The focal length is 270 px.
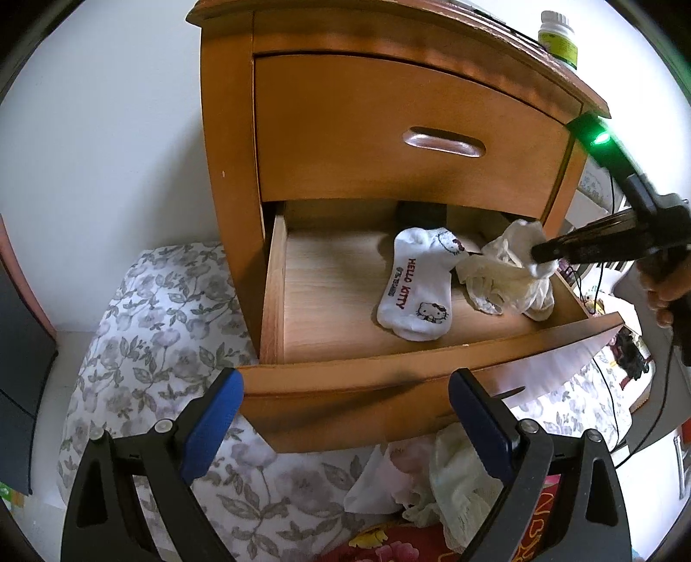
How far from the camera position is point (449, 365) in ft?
0.442

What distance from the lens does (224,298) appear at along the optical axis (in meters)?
0.512

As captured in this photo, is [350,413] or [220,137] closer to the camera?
[350,413]

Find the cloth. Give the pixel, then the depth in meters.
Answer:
(510, 272), 0.257 meters

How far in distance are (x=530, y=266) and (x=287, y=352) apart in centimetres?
25.9

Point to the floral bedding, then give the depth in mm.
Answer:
(143, 346), 406 mm

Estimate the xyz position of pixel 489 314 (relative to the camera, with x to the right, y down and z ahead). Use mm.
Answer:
(182, 23, 299)

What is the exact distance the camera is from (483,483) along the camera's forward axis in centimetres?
16.6

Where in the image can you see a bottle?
(559, 34)

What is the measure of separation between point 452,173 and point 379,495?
1.237 ft

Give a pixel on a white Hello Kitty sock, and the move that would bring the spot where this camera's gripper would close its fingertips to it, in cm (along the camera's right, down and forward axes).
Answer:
[414, 285], offset (8.3, -4.9, 17.8)

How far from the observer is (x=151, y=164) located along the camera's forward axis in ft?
1.571

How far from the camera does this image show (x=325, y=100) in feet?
0.603

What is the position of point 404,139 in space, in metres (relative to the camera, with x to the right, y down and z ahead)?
(0.058, -0.151, 0.219)

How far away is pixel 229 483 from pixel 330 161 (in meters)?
0.416

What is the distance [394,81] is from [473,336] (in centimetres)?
27.4

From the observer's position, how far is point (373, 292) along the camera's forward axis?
0.309 metres

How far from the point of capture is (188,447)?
2.45 inches

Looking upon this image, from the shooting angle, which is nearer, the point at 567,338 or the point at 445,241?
the point at 567,338

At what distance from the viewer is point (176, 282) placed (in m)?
0.534

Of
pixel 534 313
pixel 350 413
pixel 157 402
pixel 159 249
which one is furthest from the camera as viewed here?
pixel 159 249
